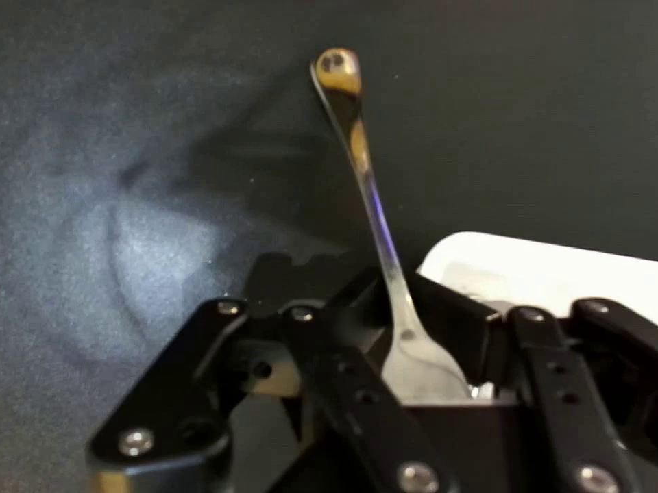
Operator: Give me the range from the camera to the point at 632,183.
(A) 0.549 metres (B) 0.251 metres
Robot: B
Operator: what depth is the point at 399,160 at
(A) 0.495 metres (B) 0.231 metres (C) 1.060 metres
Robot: B
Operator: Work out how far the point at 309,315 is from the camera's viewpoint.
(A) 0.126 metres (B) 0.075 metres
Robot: A
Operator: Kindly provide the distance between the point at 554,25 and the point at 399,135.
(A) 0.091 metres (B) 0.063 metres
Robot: A
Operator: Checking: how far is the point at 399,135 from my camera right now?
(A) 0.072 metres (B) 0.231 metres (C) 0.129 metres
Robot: B
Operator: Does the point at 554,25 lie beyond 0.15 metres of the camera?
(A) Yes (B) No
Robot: A
